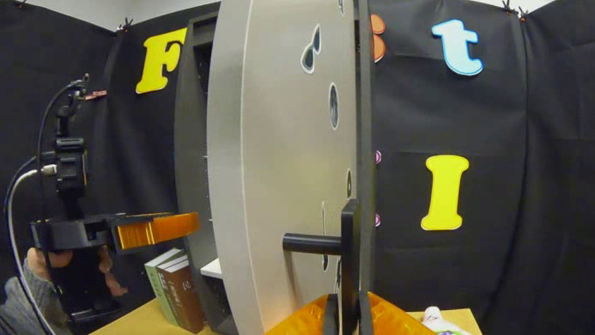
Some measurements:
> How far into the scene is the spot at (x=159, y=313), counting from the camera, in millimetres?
Approx. 730 millimetres.
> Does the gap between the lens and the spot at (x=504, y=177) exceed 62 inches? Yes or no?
No.
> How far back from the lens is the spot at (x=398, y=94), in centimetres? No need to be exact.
Approx. 85 centimetres.
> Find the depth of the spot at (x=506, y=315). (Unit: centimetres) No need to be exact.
Approx. 75 centimetres.
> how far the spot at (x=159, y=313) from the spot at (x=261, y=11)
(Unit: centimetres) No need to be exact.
Approx. 100 centimetres.
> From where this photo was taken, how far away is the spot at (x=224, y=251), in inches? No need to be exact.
Approx. 4 inches.
